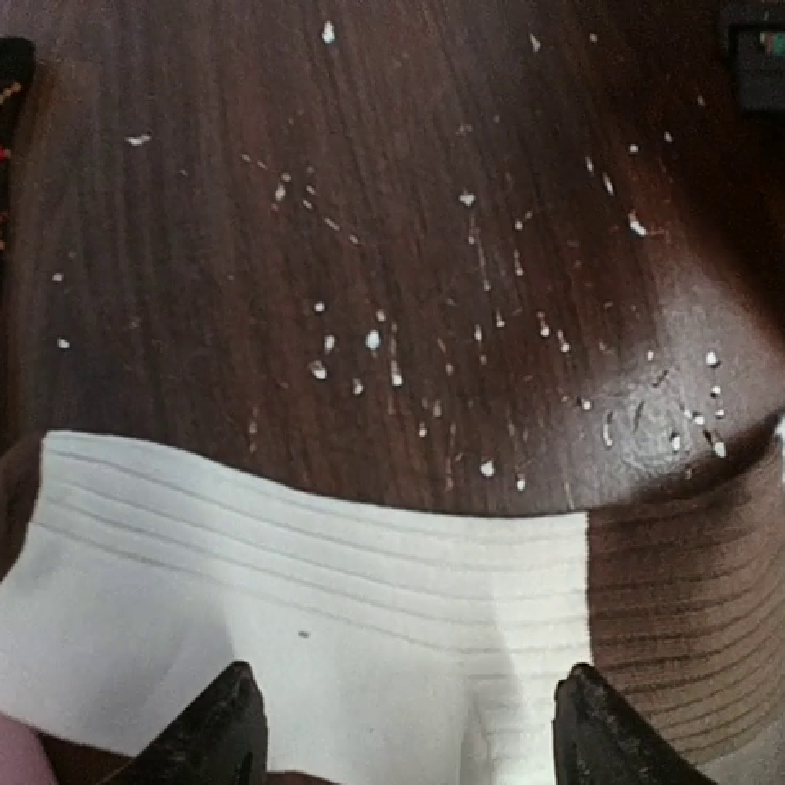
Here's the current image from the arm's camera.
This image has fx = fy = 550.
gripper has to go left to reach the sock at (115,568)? yep
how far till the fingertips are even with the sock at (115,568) Counting only the direction the gripper points, the sock at (115,568) is ahead of the jaw tips by 33 millimeters.
